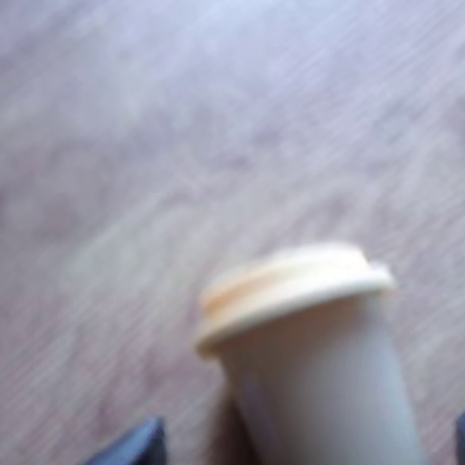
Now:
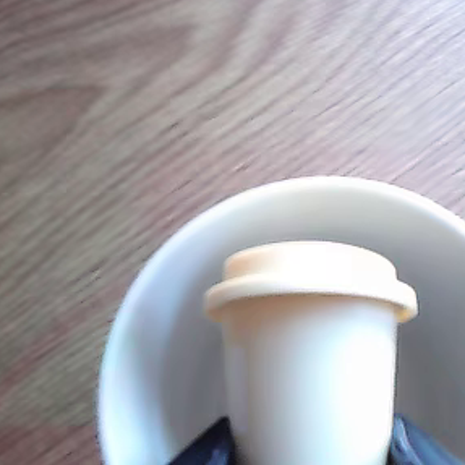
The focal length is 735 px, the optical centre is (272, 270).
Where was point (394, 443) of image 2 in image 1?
moved
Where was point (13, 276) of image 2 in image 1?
out of view
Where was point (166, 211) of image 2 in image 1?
out of view
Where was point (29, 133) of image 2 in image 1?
out of view
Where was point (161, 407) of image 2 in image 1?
out of view
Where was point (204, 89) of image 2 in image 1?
out of view
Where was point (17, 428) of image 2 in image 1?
out of view
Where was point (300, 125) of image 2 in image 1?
out of view
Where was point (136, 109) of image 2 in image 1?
out of view
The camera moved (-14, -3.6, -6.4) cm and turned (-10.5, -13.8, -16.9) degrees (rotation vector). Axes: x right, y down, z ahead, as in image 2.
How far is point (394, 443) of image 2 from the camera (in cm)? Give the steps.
Match in image 1: it moved, so can't triangulate
Estimated depth ≈ 11.7 cm
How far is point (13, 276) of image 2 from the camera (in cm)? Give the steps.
Match in image 1: out of view, so can't triangulate
Estimated depth ≈ 22.1 cm
